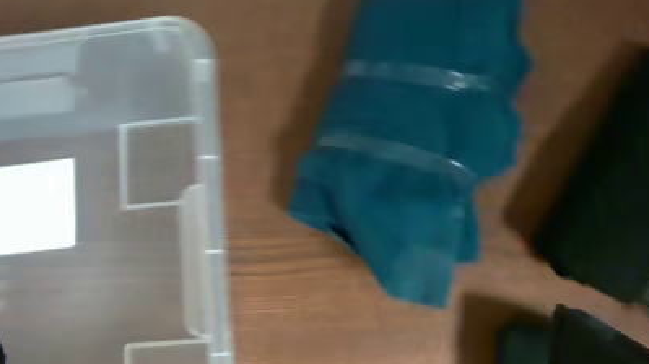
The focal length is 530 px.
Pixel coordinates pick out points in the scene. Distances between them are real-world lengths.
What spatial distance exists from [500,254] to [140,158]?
0.285m

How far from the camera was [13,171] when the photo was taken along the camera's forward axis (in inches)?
15.68

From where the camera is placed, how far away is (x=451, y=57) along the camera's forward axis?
374mm

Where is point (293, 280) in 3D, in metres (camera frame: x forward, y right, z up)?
(0.402, -0.025, -0.074)

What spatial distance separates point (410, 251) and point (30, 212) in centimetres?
29.1

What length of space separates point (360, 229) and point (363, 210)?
0.045ft

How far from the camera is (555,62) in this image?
45.2cm

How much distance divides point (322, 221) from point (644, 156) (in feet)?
0.745

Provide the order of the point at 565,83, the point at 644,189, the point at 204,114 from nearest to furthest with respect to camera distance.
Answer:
the point at 204,114, the point at 644,189, the point at 565,83

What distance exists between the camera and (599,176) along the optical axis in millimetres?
397

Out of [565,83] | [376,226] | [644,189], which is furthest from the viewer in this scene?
[565,83]

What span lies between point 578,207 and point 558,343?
1.072 ft

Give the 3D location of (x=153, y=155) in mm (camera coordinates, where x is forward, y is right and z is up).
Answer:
(411, -138, 21)

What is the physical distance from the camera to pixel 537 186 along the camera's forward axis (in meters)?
0.429

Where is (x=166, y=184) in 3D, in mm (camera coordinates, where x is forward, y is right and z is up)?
(407, -125, -2)

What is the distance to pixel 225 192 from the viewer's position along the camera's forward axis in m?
0.412

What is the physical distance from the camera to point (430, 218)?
363 millimetres

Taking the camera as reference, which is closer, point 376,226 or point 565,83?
point 376,226

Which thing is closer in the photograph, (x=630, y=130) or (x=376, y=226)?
(x=376, y=226)

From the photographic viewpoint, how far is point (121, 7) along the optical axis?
441 mm

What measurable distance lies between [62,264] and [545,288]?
362 millimetres

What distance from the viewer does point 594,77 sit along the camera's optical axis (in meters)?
0.452
